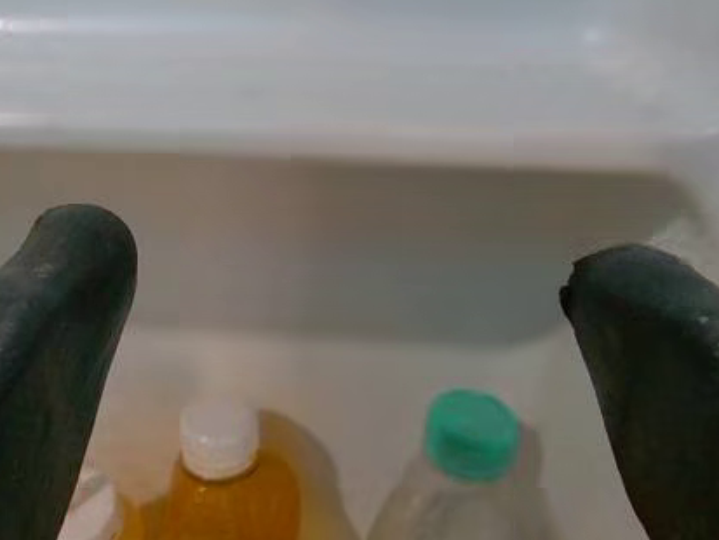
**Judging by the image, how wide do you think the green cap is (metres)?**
Around 0.029 m.

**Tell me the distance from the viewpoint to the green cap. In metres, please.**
Around 0.212 m.

